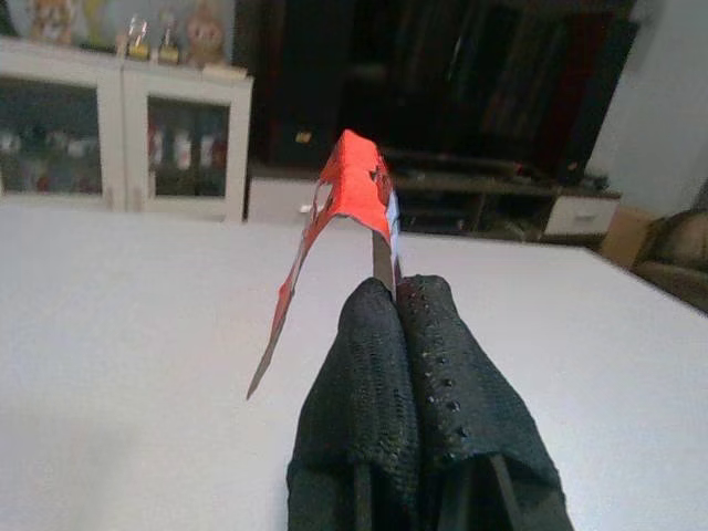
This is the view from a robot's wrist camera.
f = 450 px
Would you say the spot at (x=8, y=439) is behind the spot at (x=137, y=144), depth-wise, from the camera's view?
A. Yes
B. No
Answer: B
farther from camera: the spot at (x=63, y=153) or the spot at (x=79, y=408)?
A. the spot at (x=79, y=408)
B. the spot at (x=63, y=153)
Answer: B
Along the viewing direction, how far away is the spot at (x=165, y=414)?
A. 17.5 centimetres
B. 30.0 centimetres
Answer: B
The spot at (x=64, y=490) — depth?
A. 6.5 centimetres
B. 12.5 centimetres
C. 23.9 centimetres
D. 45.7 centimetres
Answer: C
